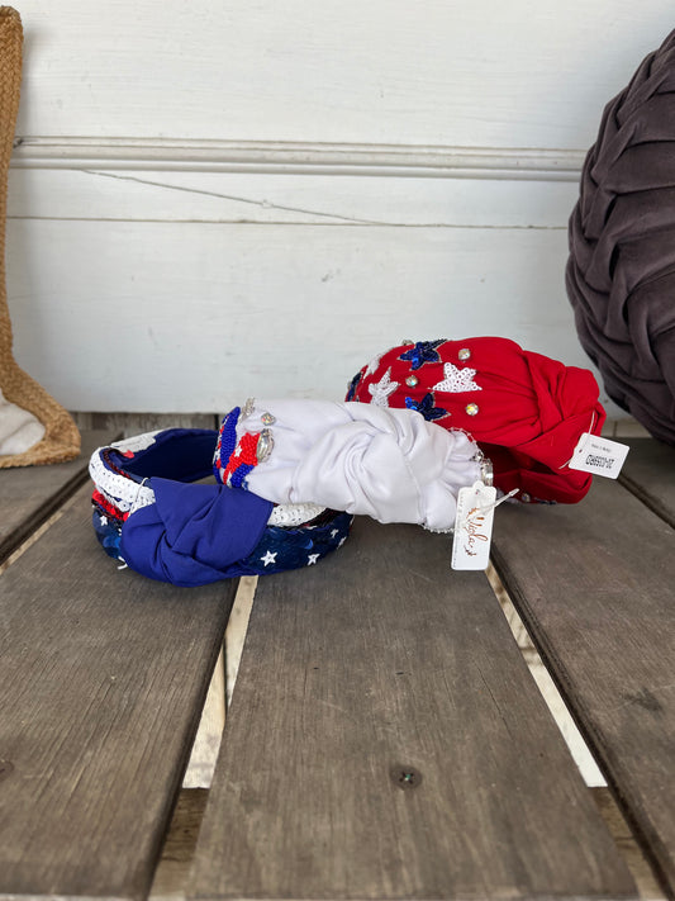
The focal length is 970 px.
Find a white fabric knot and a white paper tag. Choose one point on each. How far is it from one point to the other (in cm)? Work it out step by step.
White fabric knot: at (361, 459), depth ≈ 50.9 cm
White paper tag: at (474, 526), depth ≈ 53.8 cm
Offset across the image ≈ 7.4 cm
Depth offset = 53.8 - 50.9 = 2.9 cm
Total distance = sqrt(offset across the image^2 + depth offset^2) = sqrt(7.4^2 + 2.9^2) = 7.9 cm
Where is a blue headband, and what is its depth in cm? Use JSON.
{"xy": [196, 515], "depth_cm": 52.3}
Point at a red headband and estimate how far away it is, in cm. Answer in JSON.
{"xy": [497, 406], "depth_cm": 56.4}
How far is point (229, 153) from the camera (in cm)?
75.0
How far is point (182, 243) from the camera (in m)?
0.78
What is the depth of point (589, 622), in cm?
49.4
